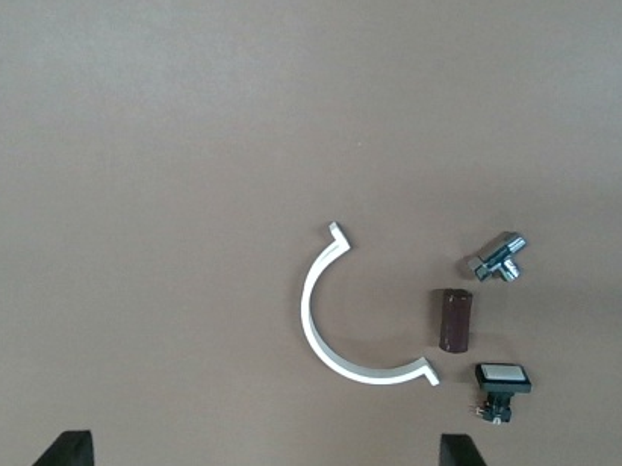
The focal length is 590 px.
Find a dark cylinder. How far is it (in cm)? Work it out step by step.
Pixel: (457, 300)
Endpoints: (452, 351), (458, 289)
Apparent size = √((458 − 452)² + (351 − 289)²) = 62 px
Physical size ≈ 6.4 cm
Depth = focal length × physical size ÷ apparent size = 590 × 6.4 ÷ 62 = 60.9 cm
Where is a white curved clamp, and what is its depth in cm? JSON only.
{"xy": [377, 375], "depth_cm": 61.8}
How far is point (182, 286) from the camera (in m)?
0.63
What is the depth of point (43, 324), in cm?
64.8
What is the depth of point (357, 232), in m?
0.60
